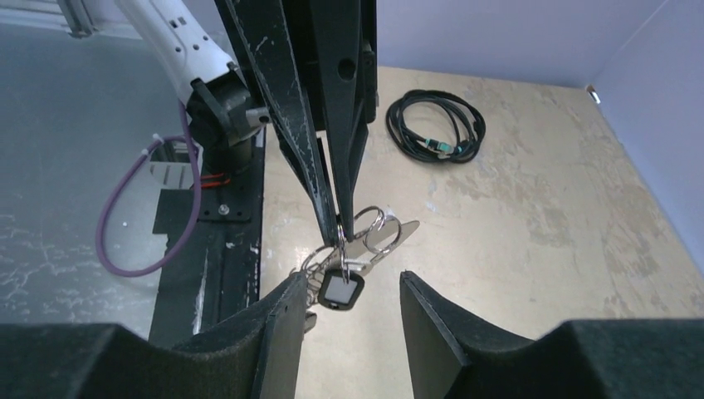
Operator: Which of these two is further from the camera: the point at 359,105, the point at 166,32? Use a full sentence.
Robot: Seen from the camera, of the point at 359,105 and the point at 166,32 the further one is the point at 166,32.
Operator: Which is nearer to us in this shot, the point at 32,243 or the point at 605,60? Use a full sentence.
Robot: Between the point at 32,243 and the point at 605,60, the one more in the foreground is the point at 32,243.
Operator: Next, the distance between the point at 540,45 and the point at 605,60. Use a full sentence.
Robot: The actual distance between the point at 540,45 and the point at 605,60 is close to 182 mm.
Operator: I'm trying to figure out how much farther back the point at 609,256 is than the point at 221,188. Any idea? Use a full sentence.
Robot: The range offset of the point at 609,256 beyond the point at 221,188 is 86 mm.
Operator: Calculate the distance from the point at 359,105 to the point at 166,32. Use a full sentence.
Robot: The Euclidean distance from the point at 359,105 to the point at 166,32 measures 300 mm.
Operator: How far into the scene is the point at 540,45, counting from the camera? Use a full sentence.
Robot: The camera's distance to the point at 540,45 comes out to 747 mm.
